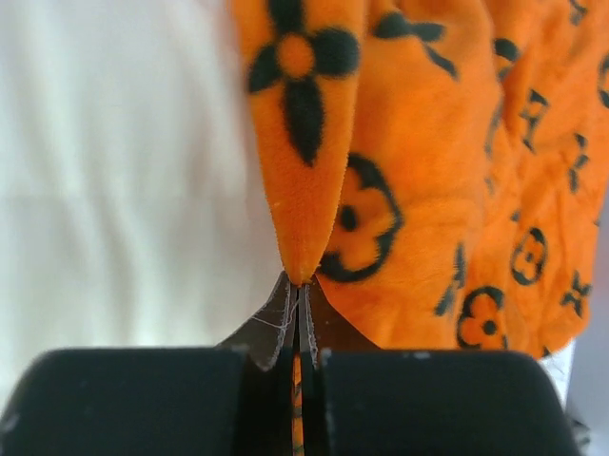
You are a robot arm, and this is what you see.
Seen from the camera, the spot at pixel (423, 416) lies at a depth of 3.1 cm.
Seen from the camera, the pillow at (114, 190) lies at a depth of 20.1 cm.
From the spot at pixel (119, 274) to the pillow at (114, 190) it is 4.8 cm.
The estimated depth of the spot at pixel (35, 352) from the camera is 20.2 cm.
